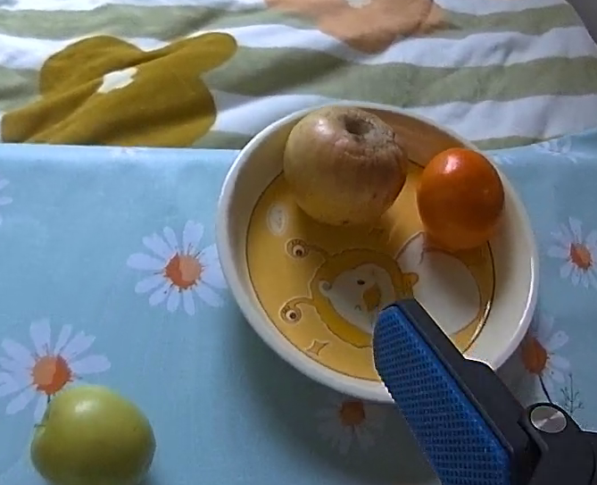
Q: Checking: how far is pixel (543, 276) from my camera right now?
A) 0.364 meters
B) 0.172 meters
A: A
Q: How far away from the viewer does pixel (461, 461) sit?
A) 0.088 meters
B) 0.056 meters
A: A
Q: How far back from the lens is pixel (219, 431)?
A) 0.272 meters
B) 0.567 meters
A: A
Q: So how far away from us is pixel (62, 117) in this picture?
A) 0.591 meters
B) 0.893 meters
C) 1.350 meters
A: A
